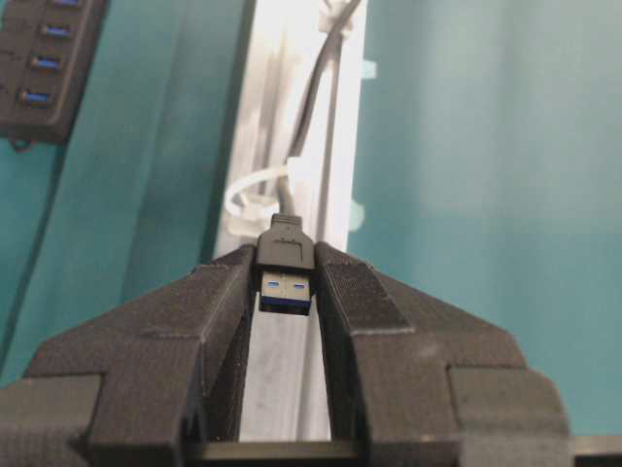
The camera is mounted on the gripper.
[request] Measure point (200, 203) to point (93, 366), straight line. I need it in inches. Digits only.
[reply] 9.5
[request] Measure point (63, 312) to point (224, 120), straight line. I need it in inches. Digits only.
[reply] 5.1
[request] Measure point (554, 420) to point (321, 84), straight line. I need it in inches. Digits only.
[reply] 10.8
